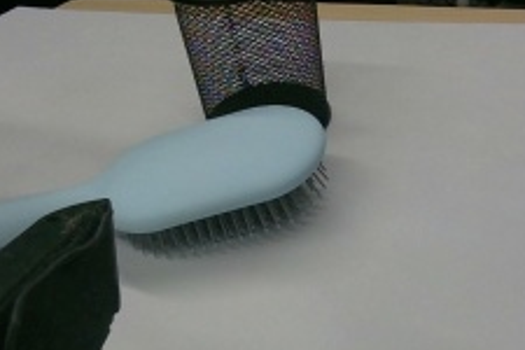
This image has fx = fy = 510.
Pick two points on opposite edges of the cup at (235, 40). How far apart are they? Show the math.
Physical size ≈ 7.5 cm
Edge pixels: (186, 43), (318, 35)
Size in pixels = sqrt((318 - 186)^2 + (43 - 35)^2) = 132 px
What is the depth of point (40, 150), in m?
0.352
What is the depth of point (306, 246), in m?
0.248
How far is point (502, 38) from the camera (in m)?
0.391
